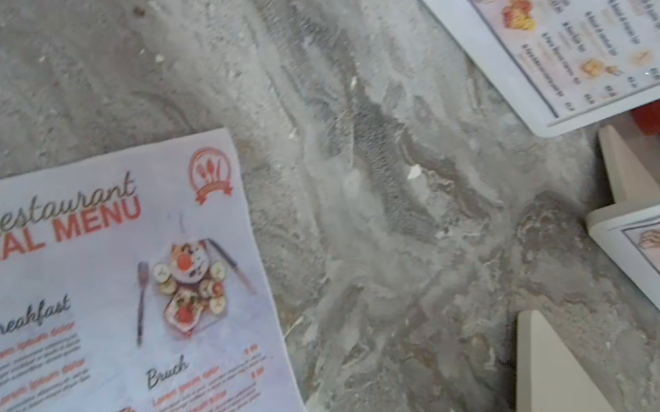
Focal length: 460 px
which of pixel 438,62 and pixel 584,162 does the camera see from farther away Pixel 584,162.
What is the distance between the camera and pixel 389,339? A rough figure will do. It's 25cm away.
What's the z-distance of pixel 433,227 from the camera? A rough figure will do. Roughly 28cm.
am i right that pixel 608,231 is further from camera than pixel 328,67 yes
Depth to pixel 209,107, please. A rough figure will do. It's about 20cm away.
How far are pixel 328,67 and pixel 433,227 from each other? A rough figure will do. I'd say 11cm.
